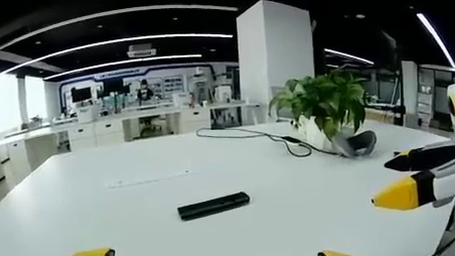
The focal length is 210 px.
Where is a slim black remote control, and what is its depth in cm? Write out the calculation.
Pixel: (214, 207)
Opposite edges: (179, 215), (250, 197)
Apparent size = sqrt((250 - 179)**2 + (215 - 197)**2) = 73 px
Physical size ~ 15.1 cm
Depth = focal length * physical size / apparent size = 210 * 15.1 / 73 = 43.4 cm
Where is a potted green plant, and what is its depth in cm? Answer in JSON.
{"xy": [328, 100], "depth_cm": 65.1}
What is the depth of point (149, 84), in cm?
483.2
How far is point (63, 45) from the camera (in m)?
3.528
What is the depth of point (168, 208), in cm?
43.5
